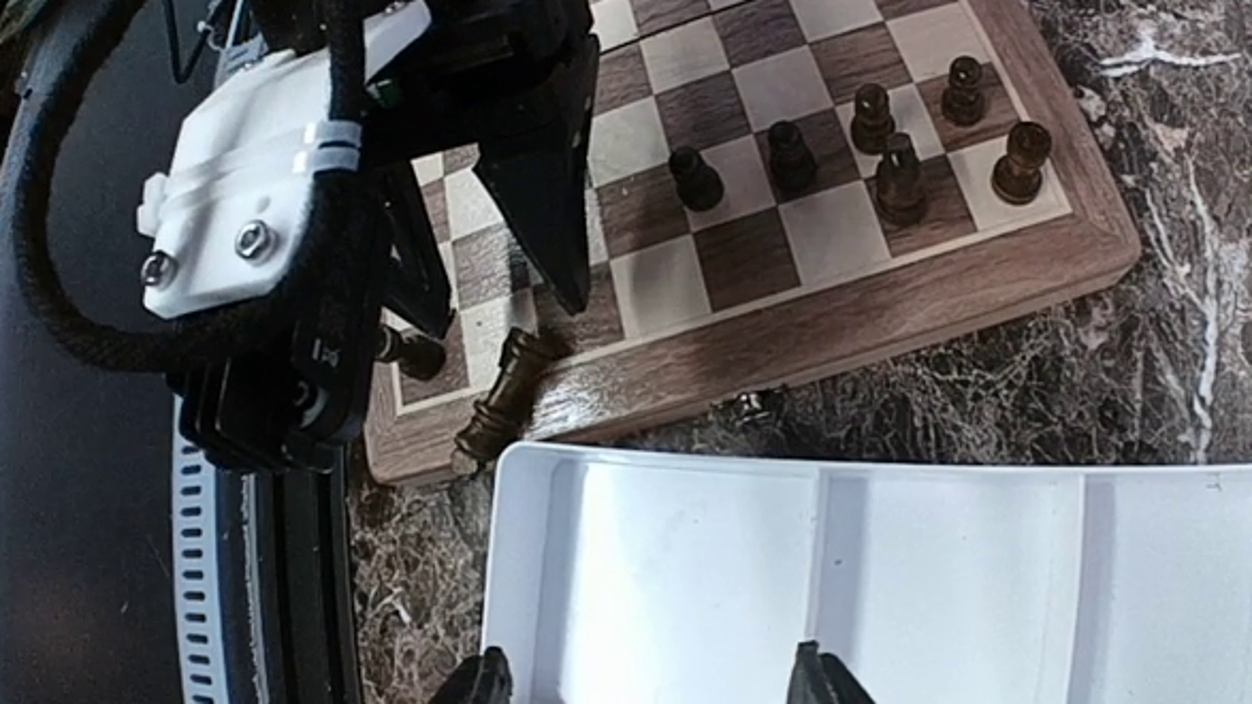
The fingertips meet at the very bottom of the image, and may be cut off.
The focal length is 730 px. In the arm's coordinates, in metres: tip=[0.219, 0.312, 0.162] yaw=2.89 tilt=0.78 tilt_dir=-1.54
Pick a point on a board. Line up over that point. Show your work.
Board: pixel (745, 7)
Spot straight below the gripper: (773, 598)
Offset right in the image ≈ 0.006 m, ignoring height (the point only appears left of the landing spot because of the viewpoint)
Offset up in the image ≈ 0.215 m
Image right, in the arm's axes = (cos(yaw), sin(yaw)) = (cos(2.89), sin(2.89)) = (-0.969, 0.249)
Image up, in the arm's axes = (-sin(yaw), cos(yaw)) = (-0.249, -0.969)
Move = offset right * image right + offset up * image up = 0.006 * (-0.969, 0.249) + 0.215 * (-0.249, -0.969) = (-0.059, -0.207) m
New position = tip + move = (0.219, 0.312) + (-0.059, -0.207) = (0.160, 0.105) m
Distance to move = sqrt((-0.059)^2 + (-0.207)^2) = 0.215 m
Lined up before moving (within 0.02 m)? 0.215 >= 0.02, so no
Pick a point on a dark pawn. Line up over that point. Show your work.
Dark pawn: pixel (698, 180)
Spot straight below the gripper: (773, 598)
Offset right in the image ≈ -0.014 m
Offset up in the image ≈ 0.135 m
Image right, in the arm's axes = (cos(yaw), sin(yaw)) = (cos(2.89), sin(2.89)) = (-0.969, 0.249)
Image up, in the arm's axes = (-sin(yaw), cos(yaw)) = (-0.249, -0.969)
Move = offset right * image right + offset up * image up = -0.014 * (-0.969, 0.249) + 0.135 * (-0.249, -0.969) = (-0.020, -0.134) m
New position = tip + move = (0.219, 0.312) + (-0.020, -0.134) = (0.199, 0.178) m
Distance to move = sqrt((-0.020)^2 + (-0.134)^2) = 0.135 m
Lined up before moving (within 0.02 m)? 0.135 >= 0.02, so no
